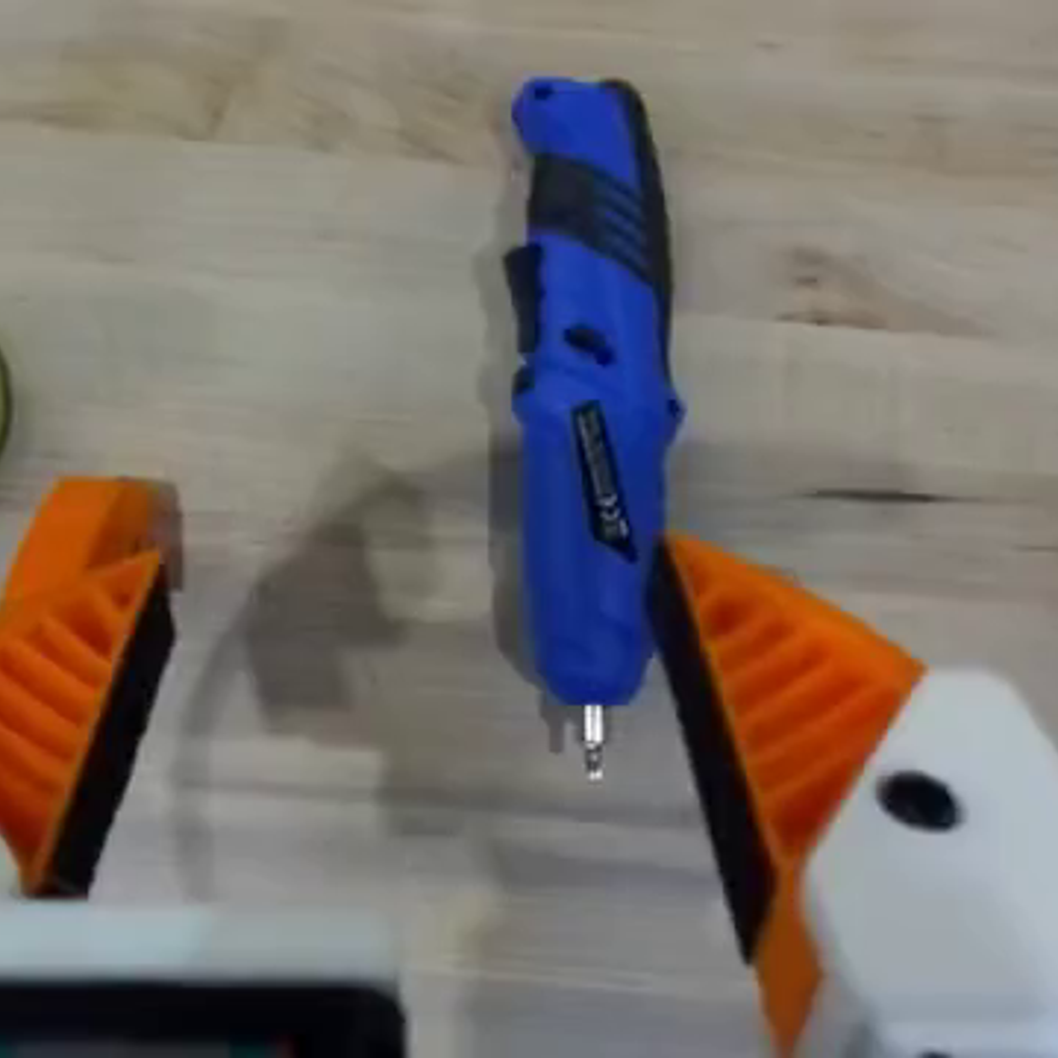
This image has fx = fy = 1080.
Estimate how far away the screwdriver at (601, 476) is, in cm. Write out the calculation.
True span ≈ 20.1 cm
Edge pixels: (577, 83), (616, 705)
Span in the image = √((616 − 577)² + (705 − 83)²) = 623 px
Depth = focal length × true span ÷ span in the image = 1080 × 20.1 ÷ 623 = 34.8 cm
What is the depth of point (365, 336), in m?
0.38
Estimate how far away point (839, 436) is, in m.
0.38
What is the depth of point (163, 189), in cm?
38.2
